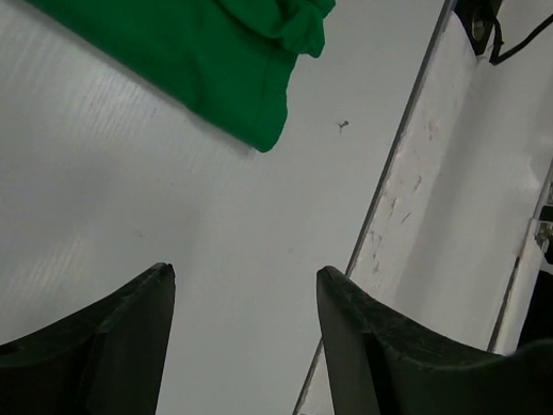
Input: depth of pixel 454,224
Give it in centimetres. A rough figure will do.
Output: 50 centimetres
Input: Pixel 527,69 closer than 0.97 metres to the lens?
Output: Yes
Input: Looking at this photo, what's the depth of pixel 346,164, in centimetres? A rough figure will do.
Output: 34 centimetres
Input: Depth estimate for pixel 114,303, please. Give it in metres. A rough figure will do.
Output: 0.10 metres
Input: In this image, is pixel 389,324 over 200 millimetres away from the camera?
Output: No
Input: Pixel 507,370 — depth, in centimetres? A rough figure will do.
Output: 4 centimetres
